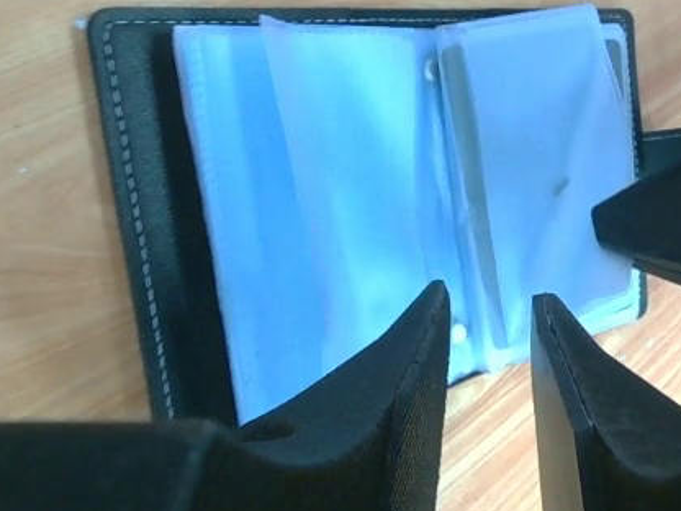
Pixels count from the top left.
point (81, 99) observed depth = 0.155 meters.
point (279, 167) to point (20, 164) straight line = 0.049 meters.
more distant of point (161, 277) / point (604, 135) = Point (604, 135).
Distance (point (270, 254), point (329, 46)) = 0.049 meters.
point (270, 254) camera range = 0.164 meters.
